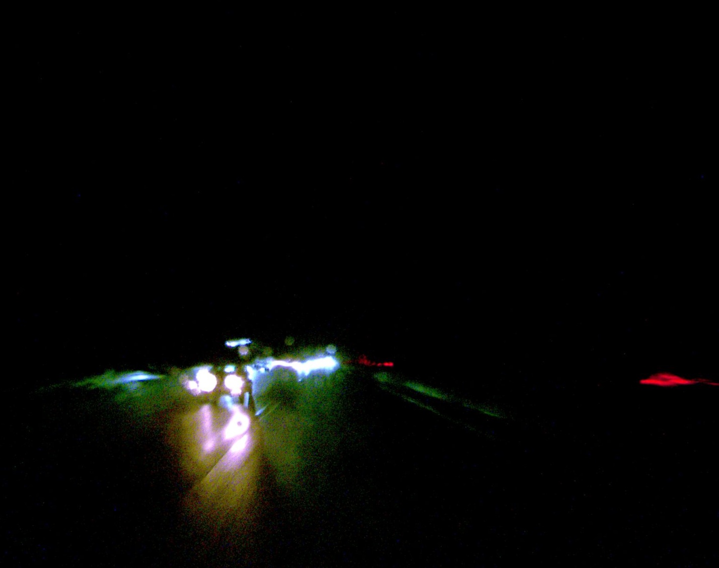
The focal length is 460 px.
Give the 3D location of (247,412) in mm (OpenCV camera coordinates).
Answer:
(-3575, 4015, 13905)

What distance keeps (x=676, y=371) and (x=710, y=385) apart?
30.2 m

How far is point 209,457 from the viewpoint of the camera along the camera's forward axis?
740 centimetres

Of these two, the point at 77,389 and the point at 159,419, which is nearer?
the point at 159,419

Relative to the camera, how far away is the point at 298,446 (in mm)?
8349

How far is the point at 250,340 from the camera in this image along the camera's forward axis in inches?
1664

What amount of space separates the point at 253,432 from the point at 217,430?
106 cm

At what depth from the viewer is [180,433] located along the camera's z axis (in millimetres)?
9890

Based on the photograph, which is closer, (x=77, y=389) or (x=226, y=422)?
(x=226, y=422)

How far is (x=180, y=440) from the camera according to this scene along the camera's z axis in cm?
907

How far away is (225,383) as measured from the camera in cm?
1737

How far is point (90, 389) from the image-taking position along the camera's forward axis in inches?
917

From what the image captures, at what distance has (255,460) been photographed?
709 cm

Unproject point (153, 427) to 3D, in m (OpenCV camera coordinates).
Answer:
(-5.32, 3.63, 10.98)

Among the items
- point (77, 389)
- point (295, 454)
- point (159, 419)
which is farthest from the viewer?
point (77, 389)

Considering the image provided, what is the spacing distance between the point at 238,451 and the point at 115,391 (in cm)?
2207

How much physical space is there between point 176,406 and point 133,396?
7024 mm

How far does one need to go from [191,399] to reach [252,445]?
1224cm

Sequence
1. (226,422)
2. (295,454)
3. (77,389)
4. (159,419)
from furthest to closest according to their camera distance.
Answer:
(77,389) → (159,419) → (226,422) → (295,454)

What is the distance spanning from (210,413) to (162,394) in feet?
34.8

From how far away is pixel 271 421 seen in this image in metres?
11.9

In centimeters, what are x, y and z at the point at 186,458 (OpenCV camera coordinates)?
(-298, 296, 731)
